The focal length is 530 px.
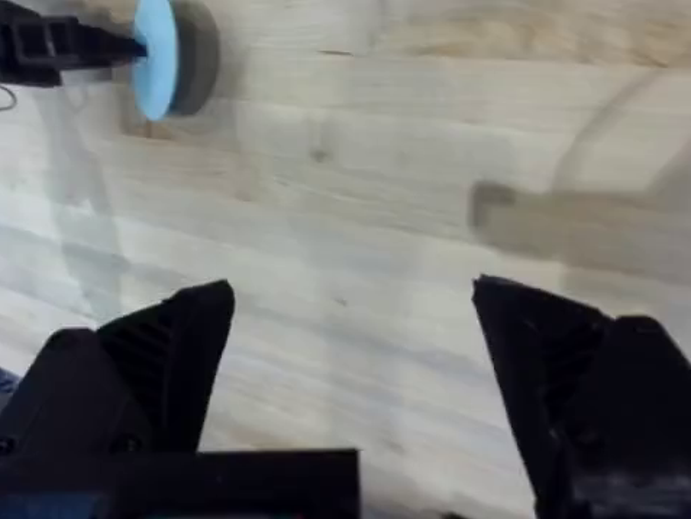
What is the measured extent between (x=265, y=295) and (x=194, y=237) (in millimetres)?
99

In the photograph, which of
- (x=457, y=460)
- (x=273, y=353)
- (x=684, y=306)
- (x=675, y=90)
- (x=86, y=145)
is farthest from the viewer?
(x=86, y=145)

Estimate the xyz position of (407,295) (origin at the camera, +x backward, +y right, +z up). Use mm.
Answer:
(-449, 53, -30)

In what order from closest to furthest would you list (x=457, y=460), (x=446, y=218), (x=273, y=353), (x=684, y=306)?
(x=684, y=306), (x=446, y=218), (x=457, y=460), (x=273, y=353)

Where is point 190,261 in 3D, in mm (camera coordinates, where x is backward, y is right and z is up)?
(-553, -161, -2)

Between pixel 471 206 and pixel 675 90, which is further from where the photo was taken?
pixel 471 206

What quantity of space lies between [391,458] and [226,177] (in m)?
0.31

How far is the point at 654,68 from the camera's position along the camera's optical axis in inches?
13.16

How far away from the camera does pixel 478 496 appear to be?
46.2 cm

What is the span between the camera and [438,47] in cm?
39.2

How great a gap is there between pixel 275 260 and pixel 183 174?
0.433 ft

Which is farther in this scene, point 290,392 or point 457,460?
point 290,392

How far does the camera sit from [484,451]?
1.474 feet

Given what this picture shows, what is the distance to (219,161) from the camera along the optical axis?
1.664 ft

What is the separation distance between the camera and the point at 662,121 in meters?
0.34

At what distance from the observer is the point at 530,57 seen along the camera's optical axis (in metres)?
0.36

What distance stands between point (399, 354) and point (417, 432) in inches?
2.93

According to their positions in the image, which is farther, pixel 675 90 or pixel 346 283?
pixel 346 283

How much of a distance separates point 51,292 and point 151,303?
0.18m

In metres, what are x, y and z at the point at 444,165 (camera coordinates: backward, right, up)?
(-0.410, 0.076, 0.073)

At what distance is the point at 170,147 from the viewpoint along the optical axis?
0.53m

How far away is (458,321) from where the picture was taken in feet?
1.42

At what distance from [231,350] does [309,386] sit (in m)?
0.10
